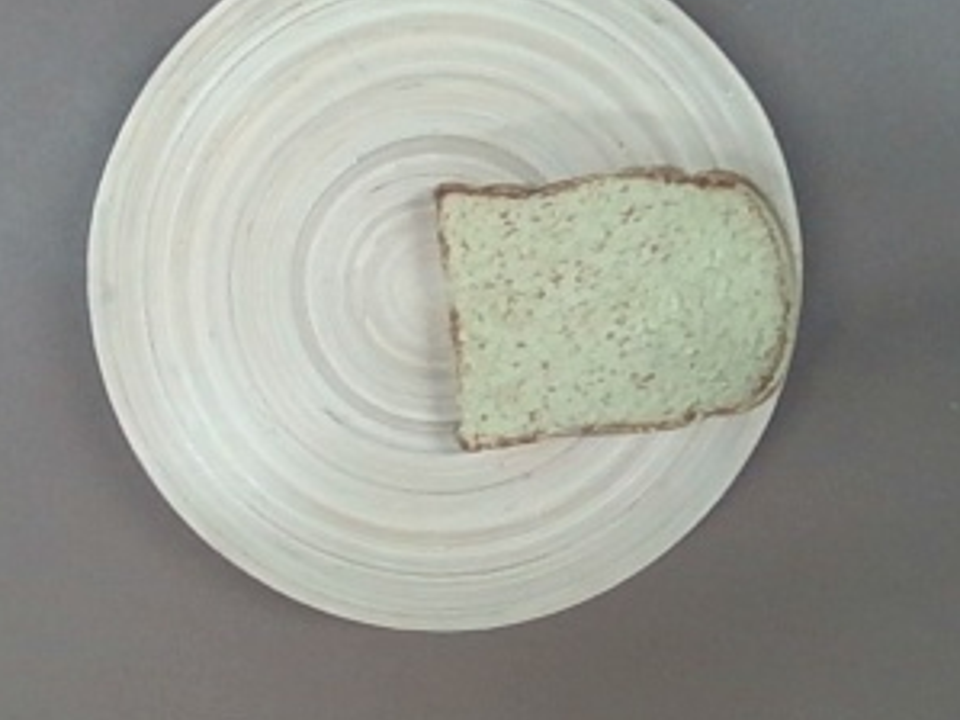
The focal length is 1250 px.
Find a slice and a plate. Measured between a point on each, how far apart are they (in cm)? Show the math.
Slice: at (621, 300), depth: about 52.5 cm
Plate: at (383, 65), depth: about 53.3 cm
Offset across the image: about 14.2 cm
Depth offset = 53.3 - 52.5 = 0.8 cm
Total distance = sqrt(offset across the image^2 + depth offset^2) = sqrt(14.2^2 + 0.8^2) = 14.2 cm
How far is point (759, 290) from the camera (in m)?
0.51
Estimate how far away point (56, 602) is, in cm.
61.4
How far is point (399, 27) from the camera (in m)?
0.53
